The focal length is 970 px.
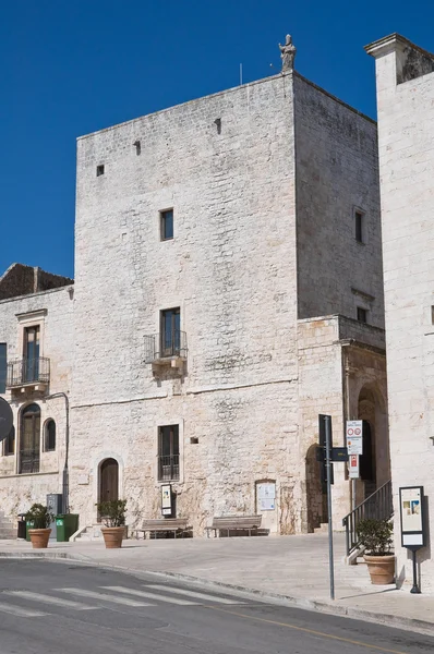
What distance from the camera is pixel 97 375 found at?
3534cm

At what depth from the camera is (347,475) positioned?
2830cm

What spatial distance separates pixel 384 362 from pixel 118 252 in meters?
10.7

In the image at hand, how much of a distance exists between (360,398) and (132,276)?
365 inches

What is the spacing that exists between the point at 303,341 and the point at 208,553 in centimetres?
875

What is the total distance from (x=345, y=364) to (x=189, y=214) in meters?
8.21

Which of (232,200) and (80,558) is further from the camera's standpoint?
(232,200)

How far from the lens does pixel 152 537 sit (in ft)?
105

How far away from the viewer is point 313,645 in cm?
1164

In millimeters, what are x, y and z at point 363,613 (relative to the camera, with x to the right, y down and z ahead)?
(2212, 4316, 14688)

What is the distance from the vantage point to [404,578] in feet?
57.0

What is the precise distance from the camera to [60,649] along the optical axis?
10.9 metres

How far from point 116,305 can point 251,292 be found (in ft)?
19.4

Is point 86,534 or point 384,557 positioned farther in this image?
point 86,534

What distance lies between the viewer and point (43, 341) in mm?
37844

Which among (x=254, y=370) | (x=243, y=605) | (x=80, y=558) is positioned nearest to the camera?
(x=243, y=605)

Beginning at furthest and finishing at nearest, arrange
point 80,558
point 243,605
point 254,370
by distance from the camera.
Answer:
point 254,370, point 80,558, point 243,605

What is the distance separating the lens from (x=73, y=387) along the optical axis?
3609 cm

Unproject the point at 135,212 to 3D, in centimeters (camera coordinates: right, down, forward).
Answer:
(-292, -414, 3506)

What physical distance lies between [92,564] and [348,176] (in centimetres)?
1809

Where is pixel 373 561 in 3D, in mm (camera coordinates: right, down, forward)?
(2837, 4260, 17656)

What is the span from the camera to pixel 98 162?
3659 cm

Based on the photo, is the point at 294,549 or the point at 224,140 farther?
the point at 224,140
